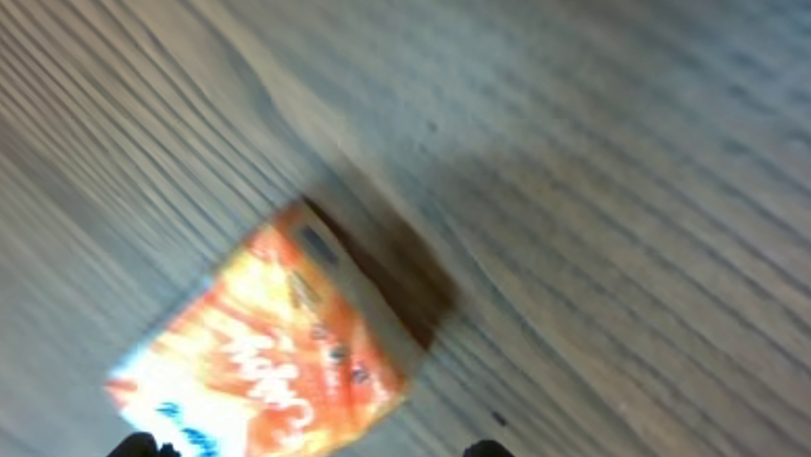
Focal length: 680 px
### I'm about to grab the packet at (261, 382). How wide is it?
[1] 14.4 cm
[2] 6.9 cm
2

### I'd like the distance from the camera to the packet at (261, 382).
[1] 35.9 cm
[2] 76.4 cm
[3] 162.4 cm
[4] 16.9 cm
4

